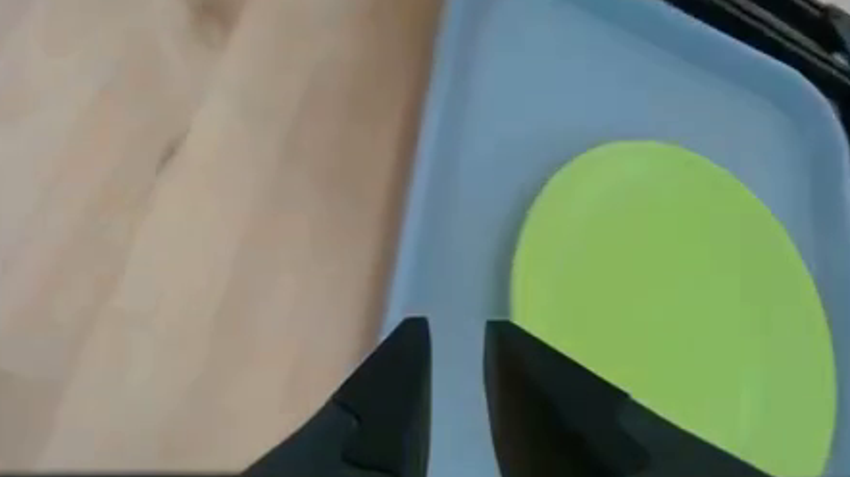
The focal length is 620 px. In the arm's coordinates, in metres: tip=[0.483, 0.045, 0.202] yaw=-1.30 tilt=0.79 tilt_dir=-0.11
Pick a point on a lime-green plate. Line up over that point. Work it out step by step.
Lime-green plate: at (681, 299)
Going straight down, the gripper lands at: (268, 438)
Gap right in the image: about 0.260 m
Gap up in the image: about 0.095 m
Image right, in the arm's axes = (cos(yaw), sin(yaw)) = (cos(-1.30), sin(-1.30)) = (0.267, -0.964)
Image up, in the arm's axes = (-sin(yaw), cos(yaw)) = (0.964, 0.267)
Move = gap right * image right + gap up * image up = 0.260 * (0.267, -0.964) + 0.095 * (0.964, 0.267) = (0.161, -0.225) m
New position = tip + move = (0.483, 0.045) + (0.161, -0.225) = (0.644, -0.180) m
Distance to move = sqrt(0.161^2 + (-0.225)^2) = 0.277 m
Lined up before moving (within 0.02 m)? 0.277 >= 0.02, so no
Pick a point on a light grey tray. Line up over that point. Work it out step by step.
Light grey tray: at (460, 158)
Going straight down, the gripper lands at: (268, 438)
Gap right in the image: about 0.102 m
Gap up in the image: about 0.166 m
Image right, in the arm's axes = (cos(yaw), sin(yaw)) = (cos(-1.30), sin(-1.30)) = (0.267, -0.964)
Image up, in the arm's axes = (-sin(yaw), cos(yaw)) = (0.964, 0.267)
Move = gap right * image right + gap up * image up = 0.102 * (0.267, -0.964) + 0.166 * (0.964, 0.267) = (0.187, -0.054) m
New position = tip + move = (0.483, 0.045) + (0.187, -0.054) = (0.670, -0.009) m
Distance to move = sqrt(0.187^2 + (-0.054)^2) = 0.195 m
Lined up before moving (within 0.02 m)? 0.195 >= 0.02, so no
